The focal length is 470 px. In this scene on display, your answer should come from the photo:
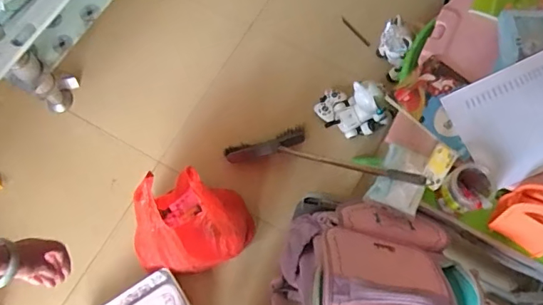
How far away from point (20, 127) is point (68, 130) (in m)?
0.184

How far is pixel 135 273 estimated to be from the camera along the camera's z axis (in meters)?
1.466

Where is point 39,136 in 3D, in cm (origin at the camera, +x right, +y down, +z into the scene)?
(-79.7, -5.5, 161.3)

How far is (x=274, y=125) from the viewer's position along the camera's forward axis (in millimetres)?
1618

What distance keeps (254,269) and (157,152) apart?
53.5 centimetres

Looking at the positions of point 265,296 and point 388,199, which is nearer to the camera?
point 388,199

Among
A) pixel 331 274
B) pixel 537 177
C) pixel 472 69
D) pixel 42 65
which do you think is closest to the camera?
pixel 331 274

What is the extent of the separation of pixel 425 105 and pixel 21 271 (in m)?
0.791

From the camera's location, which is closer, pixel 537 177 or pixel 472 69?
pixel 537 177

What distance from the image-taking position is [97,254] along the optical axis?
1.472m

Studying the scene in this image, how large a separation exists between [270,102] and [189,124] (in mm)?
297

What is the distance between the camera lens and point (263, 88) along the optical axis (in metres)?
1.668

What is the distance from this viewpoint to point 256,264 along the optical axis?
56.87 inches

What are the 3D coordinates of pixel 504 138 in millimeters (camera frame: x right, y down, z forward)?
(458, -27, 925)

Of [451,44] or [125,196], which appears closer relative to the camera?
[451,44]

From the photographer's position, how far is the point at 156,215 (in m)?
1.193

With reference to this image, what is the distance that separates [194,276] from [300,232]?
0.634 meters

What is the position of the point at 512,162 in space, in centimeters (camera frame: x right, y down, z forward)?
(46.5, 1.9, 90.8)

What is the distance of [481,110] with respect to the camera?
945 mm

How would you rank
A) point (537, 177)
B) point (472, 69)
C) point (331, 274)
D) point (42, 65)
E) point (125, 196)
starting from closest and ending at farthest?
point (331, 274) → point (537, 177) → point (472, 69) → point (42, 65) → point (125, 196)

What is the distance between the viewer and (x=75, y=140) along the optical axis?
1.603 meters

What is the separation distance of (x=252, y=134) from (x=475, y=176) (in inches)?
34.39

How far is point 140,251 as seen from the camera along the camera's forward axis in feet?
4.434
